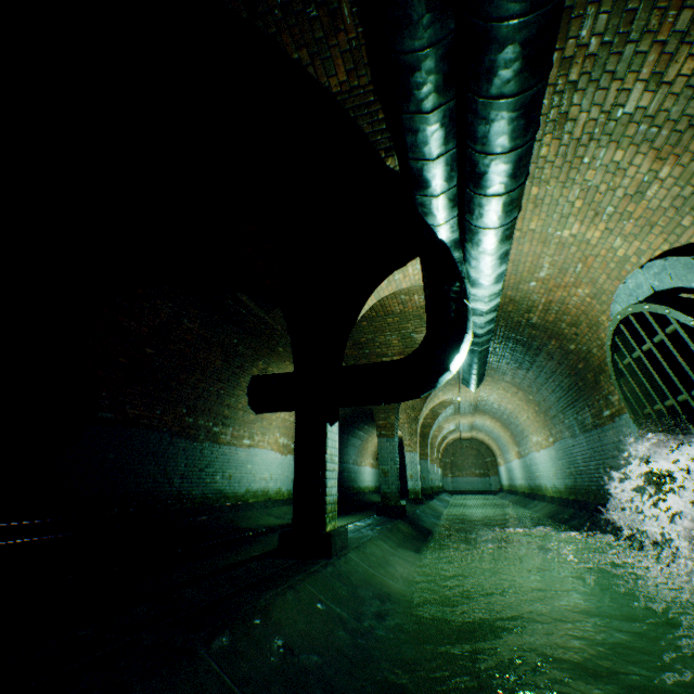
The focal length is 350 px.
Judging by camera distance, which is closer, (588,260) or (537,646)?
(537,646)

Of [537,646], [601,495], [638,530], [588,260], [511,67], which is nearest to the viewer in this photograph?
[511,67]

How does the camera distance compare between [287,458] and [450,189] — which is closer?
[450,189]

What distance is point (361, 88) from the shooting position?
3438mm

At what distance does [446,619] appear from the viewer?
2.91 m

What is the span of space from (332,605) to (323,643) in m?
0.53

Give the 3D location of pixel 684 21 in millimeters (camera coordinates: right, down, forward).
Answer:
(2603, -2511, 2674)

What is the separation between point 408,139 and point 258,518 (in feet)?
34.4

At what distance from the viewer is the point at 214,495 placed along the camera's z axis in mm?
9508

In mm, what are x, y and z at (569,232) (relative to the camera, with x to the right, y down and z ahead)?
(3246, -1666, 5055)

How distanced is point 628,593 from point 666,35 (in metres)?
5.35

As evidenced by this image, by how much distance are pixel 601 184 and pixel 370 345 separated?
5.63 m

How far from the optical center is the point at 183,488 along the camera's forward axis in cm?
850

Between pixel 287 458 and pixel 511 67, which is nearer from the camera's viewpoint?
pixel 511 67

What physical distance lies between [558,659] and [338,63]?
522 cm

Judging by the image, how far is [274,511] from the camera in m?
11.7

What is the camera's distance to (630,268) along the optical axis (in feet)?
15.9

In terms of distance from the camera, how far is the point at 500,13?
2.15 m

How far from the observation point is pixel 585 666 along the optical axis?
7.97ft

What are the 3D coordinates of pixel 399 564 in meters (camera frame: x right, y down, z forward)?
(0.67, 2.75, 4.39)

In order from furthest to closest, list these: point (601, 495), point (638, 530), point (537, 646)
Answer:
point (601, 495), point (638, 530), point (537, 646)

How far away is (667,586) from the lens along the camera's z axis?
3727 mm

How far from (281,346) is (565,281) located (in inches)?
264
